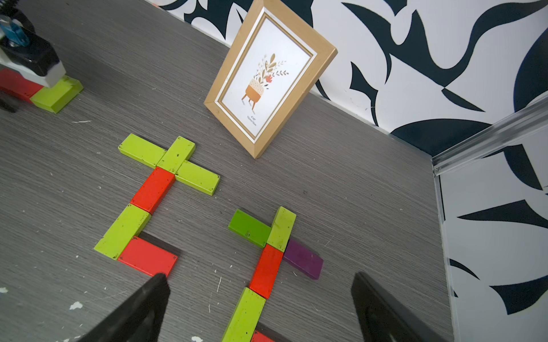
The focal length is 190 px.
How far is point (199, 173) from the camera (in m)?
0.29
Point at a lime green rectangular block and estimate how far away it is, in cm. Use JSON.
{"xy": [248, 298], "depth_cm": 24.0}
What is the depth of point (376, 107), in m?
0.47
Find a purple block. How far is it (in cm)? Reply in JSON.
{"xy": [299, 257], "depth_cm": 27.9}
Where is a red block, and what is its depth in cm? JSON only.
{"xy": [147, 198], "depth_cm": 25.9}
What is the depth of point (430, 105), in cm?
42.7
